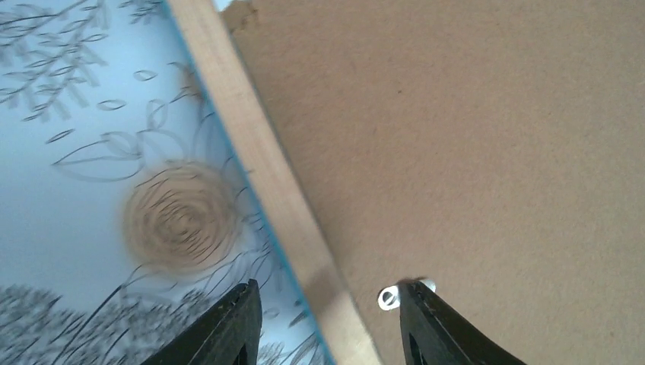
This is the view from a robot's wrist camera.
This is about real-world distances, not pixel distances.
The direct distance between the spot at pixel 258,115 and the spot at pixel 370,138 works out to 0.048 meters.
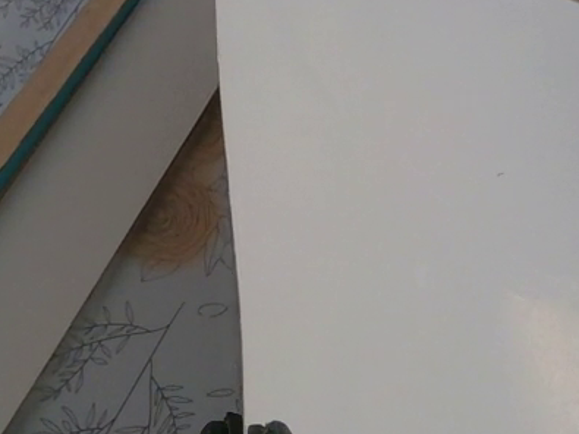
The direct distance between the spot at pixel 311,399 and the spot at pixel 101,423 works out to 0.075 meters.
